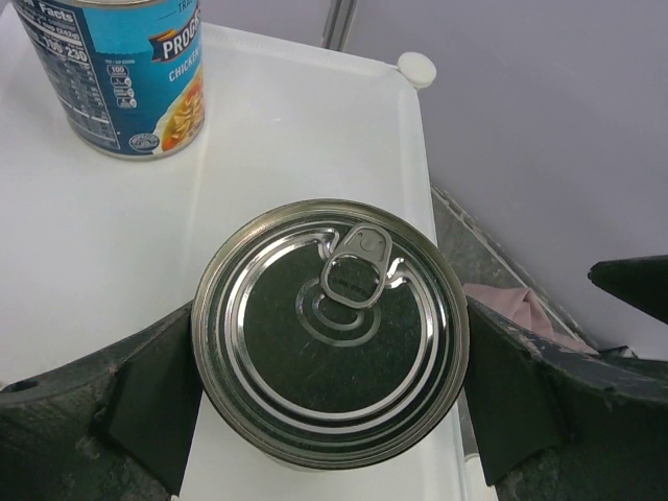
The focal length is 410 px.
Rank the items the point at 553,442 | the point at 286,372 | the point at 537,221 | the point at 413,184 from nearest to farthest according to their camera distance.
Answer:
the point at 553,442 → the point at 286,372 → the point at 413,184 → the point at 537,221

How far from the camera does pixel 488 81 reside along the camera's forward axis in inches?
22.96

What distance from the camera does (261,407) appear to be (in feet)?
0.37

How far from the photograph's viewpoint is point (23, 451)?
0.200ft

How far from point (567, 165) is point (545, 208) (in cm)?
8.3

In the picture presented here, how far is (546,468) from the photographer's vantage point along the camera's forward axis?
7.4 centimetres

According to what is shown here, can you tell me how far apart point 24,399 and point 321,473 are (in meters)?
0.17

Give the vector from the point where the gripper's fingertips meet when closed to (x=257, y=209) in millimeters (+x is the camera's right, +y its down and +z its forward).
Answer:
(-51, -45, 113)

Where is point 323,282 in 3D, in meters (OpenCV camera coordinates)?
(-0.006, 0.010, 0.129)

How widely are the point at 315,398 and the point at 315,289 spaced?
1.28 inches

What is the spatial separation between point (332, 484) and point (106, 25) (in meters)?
0.24

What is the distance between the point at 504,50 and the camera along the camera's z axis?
0.54 meters

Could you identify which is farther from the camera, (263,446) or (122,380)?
(263,446)

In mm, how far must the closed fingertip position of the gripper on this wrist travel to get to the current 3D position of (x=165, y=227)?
141

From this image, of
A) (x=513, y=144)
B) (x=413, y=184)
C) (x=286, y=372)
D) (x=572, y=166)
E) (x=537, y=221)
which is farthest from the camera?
(x=537, y=221)

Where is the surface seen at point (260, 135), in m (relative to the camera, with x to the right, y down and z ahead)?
(-0.057, -0.081, 0.289)

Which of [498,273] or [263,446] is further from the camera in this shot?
[498,273]

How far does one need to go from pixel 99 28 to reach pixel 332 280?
0.495 feet

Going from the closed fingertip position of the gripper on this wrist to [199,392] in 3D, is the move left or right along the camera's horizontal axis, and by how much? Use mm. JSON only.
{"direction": "left", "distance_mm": 42}

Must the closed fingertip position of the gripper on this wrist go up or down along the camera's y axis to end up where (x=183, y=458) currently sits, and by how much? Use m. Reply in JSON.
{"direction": "down", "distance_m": 0.040}

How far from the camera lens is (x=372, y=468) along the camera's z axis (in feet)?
0.69

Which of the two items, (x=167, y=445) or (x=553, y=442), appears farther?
(x=167, y=445)

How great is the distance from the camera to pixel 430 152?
28.98 inches

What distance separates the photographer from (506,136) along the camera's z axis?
61.1 centimetres

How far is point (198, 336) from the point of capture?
118 millimetres

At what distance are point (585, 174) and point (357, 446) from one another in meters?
0.58

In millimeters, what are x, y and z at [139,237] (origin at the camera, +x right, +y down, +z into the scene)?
(-116, -7, 235)
